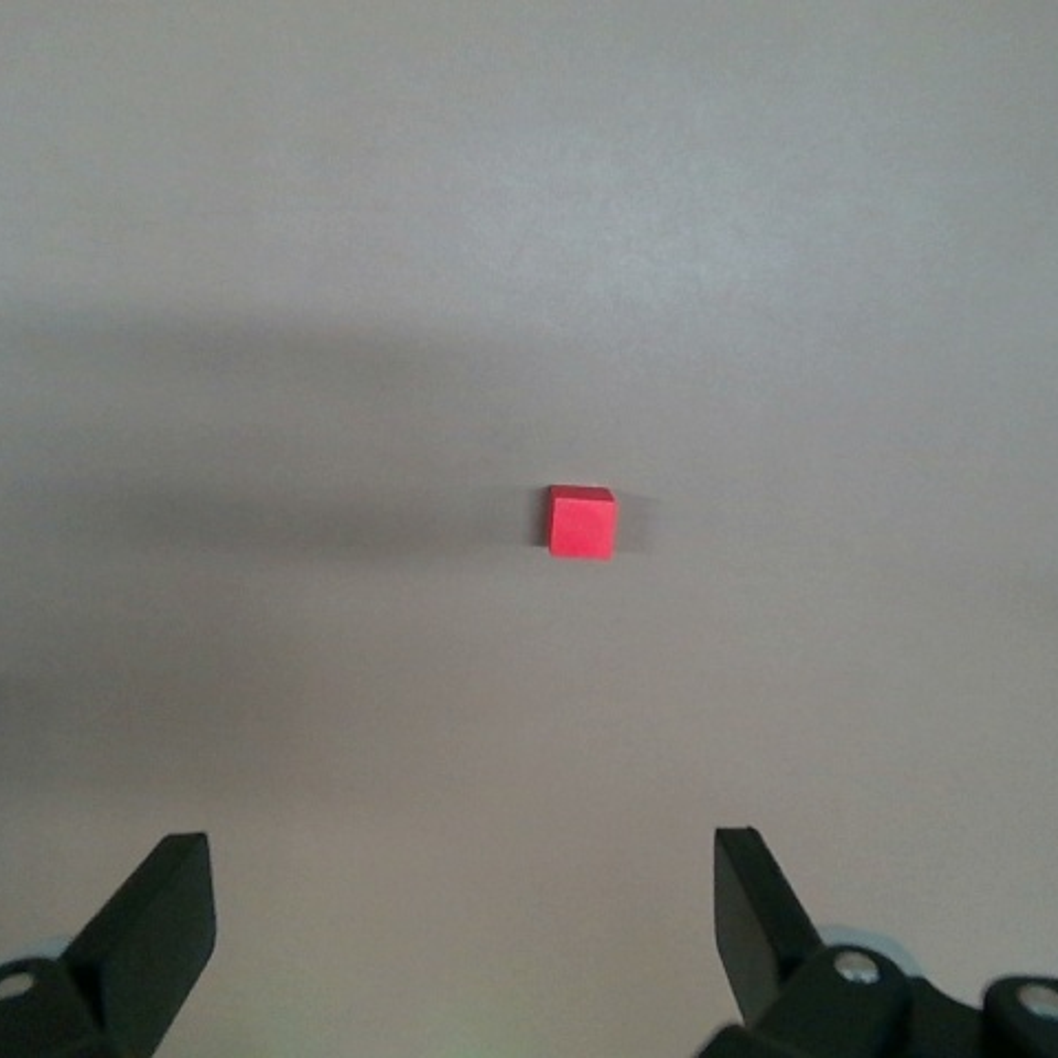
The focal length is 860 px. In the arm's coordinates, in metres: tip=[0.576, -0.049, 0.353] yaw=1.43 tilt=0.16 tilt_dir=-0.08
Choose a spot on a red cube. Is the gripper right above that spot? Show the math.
Red cube: at (583, 521)
Where the gripper would land: (490, 468)
Gap right in the picture ≈ 0.052 m
Gap up in the picture ≈ -0.025 m
Picture right, in the arm's axes = (cos(yaw), sin(yaw)) = (cos(1.43), sin(1.43)) = (0.140, 0.990)
Picture up, in the arm's axes = (-sin(yaw), cos(yaw)) = (-0.990, 0.140)
Move = gap right * picture right + gap up * picture up = 0.052 * (0.140, 0.990) + (-0.025) * (-0.990, 0.140) = (0.032, 0.048) m
Target = tip + move = (0.576, -0.049) + (0.032, 0.048) = (0.608, -0.001) m
Length of the move = sqrt(0.032^2 + 0.048^2) = 0.058 m
Lined up (within 0.02 m)? 0.058 >= 0.02, so no
